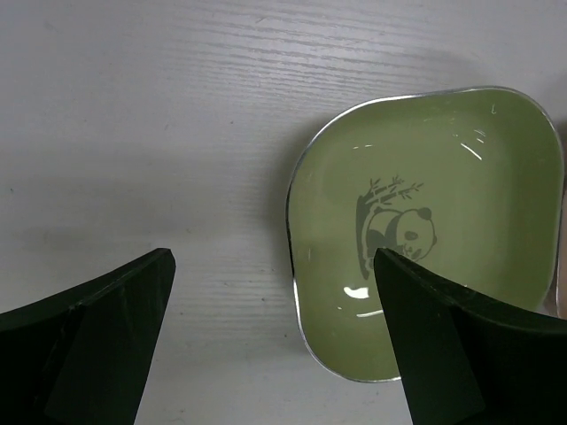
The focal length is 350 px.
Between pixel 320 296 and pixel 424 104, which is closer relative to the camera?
pixel 424 104

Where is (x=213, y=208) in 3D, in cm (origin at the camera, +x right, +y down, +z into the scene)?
(-3.6, -0.5, 17.6)

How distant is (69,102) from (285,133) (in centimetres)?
9.8

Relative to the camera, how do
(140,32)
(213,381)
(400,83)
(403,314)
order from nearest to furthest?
(403,314)
(140,32)
(400,83)
(213,381)

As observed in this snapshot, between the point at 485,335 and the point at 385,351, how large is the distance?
0.140 metres

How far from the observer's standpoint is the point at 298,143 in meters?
0.176

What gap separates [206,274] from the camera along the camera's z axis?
18.4 centimetres

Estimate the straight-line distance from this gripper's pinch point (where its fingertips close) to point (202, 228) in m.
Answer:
0.047

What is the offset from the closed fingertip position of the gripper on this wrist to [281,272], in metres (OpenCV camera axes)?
(0.003, 0.014, 0.042)

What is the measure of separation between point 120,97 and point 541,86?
224 mm

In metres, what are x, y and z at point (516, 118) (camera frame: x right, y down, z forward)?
(0.114, -0.049, 0.170)

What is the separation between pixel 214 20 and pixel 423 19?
0.340 ft

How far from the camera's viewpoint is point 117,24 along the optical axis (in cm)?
14.8

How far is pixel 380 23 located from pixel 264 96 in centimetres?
6.8

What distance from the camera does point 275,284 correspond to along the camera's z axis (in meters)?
0.193

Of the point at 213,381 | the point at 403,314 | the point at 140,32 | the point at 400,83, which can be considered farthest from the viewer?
the point at 213,381

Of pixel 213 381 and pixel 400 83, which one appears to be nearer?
pixel 400 83

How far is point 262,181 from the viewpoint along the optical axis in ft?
0.581

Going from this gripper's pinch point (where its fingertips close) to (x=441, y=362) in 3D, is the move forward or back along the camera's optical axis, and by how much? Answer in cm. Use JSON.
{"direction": "back", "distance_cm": 6.1}

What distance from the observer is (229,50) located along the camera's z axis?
159mm

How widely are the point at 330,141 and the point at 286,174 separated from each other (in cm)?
2.8

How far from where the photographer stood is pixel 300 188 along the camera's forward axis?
174 mm

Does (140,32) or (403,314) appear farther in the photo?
(140,32)

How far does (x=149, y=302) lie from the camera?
0.409 ft

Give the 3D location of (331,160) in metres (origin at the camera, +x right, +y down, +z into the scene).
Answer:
(0.023, -0.029, 0.176)

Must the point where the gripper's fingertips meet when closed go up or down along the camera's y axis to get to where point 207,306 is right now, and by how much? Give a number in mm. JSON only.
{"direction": "down", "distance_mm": 32}

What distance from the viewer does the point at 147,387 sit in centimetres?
19.3
